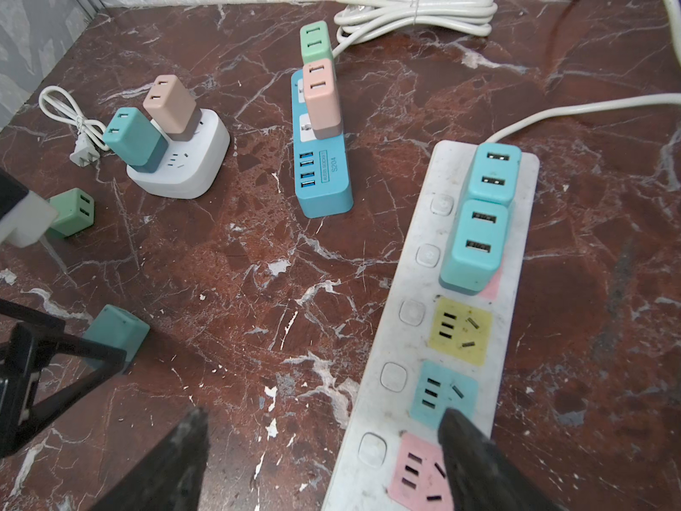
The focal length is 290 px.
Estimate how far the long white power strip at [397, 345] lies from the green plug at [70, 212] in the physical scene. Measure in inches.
14.5 in
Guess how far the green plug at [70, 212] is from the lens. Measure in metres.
0.300 m
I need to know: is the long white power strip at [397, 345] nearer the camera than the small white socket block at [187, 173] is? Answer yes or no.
Yes
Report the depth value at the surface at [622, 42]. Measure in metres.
0.304 m
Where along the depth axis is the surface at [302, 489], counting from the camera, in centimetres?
20.0 cm
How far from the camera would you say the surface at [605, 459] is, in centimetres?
18.7 cm
